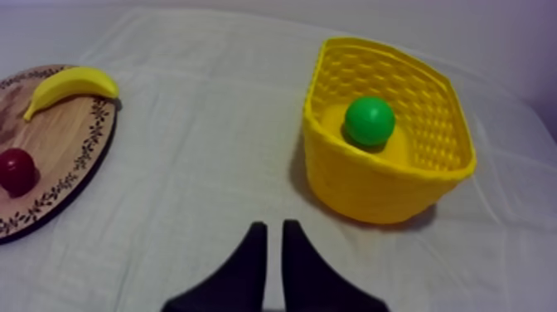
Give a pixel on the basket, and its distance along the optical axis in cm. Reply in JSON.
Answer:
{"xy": [390, 195], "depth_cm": 27.3}

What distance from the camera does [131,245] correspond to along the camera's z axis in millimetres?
258

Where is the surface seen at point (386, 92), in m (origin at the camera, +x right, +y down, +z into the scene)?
(0.138, -0.091, 0.430)

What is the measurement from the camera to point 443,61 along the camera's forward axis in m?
0.619

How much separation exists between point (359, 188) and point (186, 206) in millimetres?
163

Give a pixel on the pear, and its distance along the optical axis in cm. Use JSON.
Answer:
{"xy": [370, 121], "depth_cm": 36.9}

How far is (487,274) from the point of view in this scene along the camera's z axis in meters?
0.307

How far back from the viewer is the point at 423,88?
0.403m

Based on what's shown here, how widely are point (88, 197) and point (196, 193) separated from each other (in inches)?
4.48

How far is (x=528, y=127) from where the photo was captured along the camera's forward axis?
55.6cm

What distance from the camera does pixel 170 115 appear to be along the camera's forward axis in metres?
0.372

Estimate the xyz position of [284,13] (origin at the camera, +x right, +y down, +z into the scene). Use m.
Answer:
(-0.006, -0.280, 0.585)

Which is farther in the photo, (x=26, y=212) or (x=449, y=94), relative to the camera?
(x=449, y=94)

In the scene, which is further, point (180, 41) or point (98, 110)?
point (180, 41)

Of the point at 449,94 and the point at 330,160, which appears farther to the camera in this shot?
the point at 449,94

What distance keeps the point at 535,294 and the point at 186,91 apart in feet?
1.751

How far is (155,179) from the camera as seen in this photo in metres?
0.309

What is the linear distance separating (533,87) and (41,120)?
99.4cm

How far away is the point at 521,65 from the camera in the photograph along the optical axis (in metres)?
0.592
